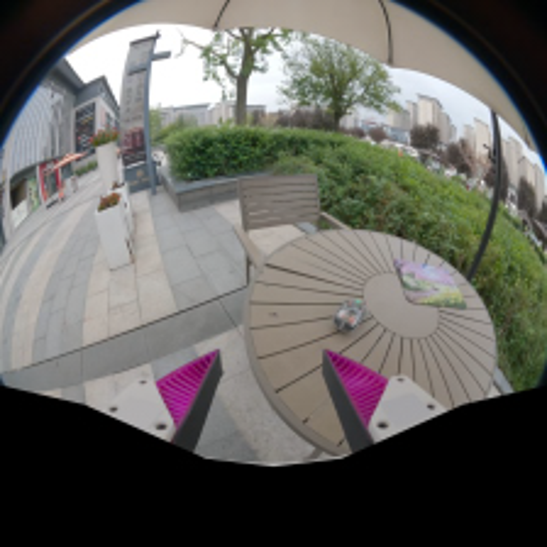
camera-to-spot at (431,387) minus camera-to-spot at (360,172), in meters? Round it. Approximately -2.3 meters
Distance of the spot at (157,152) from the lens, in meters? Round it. Approximately 4.3 meters
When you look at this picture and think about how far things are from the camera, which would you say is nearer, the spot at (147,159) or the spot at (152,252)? The spot at (152,252)
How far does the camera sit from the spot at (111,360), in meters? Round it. Approximately 1.1 meters
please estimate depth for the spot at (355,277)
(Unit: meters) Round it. Approximately 0.6 meters
